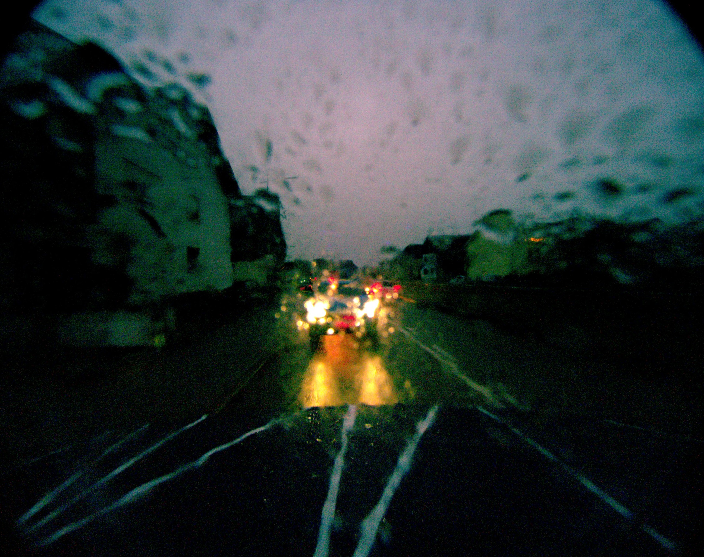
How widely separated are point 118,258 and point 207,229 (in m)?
7.84

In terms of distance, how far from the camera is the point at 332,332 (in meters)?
5.96

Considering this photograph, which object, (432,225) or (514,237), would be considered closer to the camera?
(514,237)

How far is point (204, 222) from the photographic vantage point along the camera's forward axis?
14260mm

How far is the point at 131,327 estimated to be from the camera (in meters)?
4.62

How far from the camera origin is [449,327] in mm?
8255

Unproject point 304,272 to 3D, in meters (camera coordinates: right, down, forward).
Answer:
(-8.97, -1.56, 45.54)

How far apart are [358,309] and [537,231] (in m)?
36.5

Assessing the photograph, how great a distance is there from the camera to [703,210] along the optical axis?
10304 millimetres

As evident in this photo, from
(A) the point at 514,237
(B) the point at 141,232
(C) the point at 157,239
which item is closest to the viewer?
(B) the point at 141,232

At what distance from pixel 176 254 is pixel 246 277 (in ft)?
44.9

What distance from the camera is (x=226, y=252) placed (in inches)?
658

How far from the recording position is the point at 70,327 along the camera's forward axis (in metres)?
4.56

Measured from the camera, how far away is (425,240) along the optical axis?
55.9 metres

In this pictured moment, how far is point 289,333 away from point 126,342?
4042 millimetres

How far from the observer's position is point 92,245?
6348 millimetres

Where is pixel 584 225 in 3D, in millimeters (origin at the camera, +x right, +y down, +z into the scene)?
(26142, -6259, 27946)

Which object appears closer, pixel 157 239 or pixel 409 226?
pixel 157 239

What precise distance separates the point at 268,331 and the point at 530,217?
1471 inches

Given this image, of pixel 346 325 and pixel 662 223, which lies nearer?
pixel 346 325

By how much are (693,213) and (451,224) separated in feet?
147

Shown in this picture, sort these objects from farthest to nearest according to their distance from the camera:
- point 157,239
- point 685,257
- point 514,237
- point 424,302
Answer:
point 685,257
point 514,237
point 424,302
point 157,239

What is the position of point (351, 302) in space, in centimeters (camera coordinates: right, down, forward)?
(-6, 59, 683)
